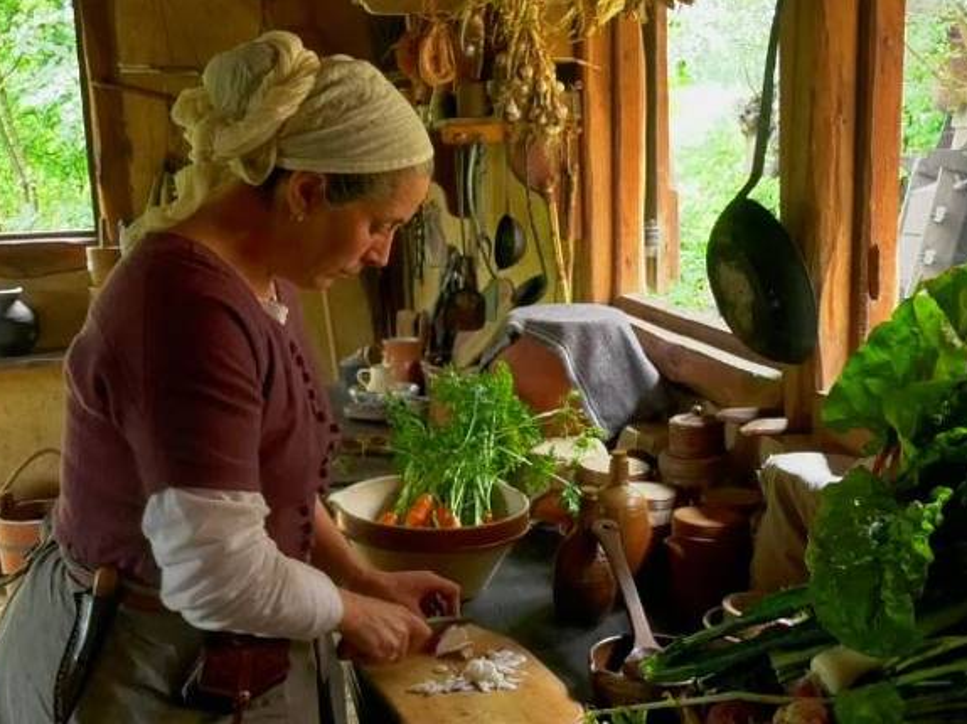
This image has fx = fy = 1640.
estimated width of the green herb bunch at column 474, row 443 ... 0.3 m
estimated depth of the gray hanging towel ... 3.0 m
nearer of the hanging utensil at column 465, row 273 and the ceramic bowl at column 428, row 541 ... The ceramic bowl
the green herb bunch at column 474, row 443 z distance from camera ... 2.6 m
